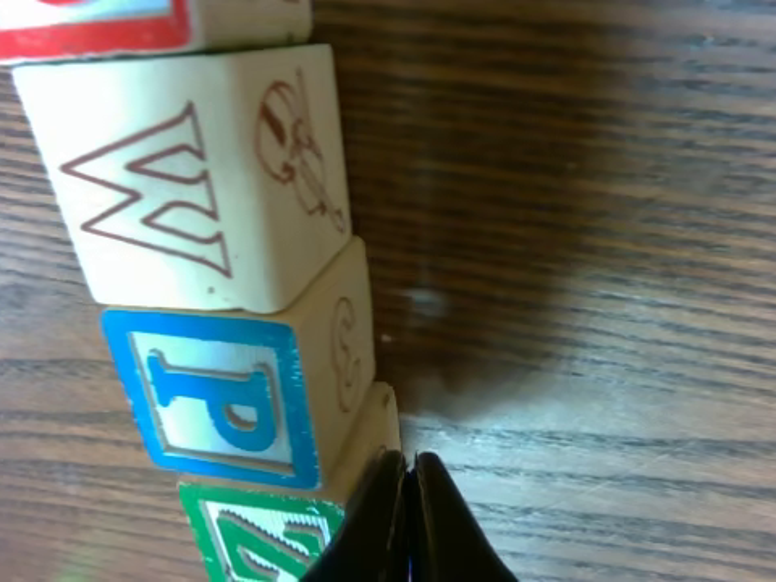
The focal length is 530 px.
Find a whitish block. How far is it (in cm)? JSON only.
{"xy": [191, 146], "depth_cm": 5.8}
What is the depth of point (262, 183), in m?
0.060
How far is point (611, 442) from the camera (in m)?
0.100
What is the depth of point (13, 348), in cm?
12.6
